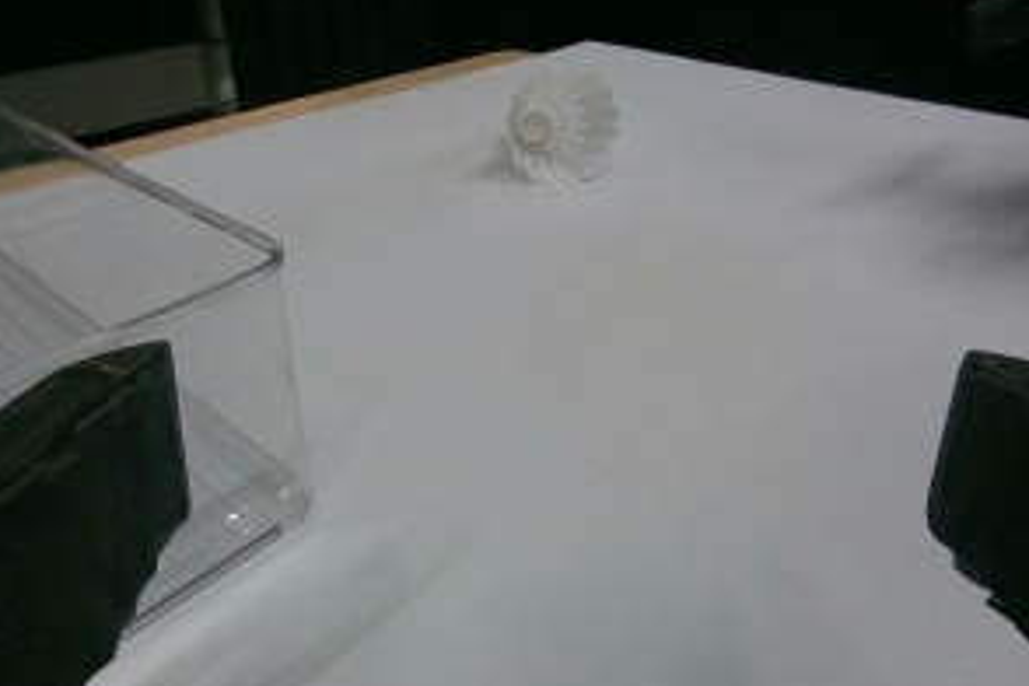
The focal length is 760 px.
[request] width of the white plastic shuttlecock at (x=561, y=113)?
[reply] My estimate is 60 mm.
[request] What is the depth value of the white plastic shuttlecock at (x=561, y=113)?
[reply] Depth: 418 mm.
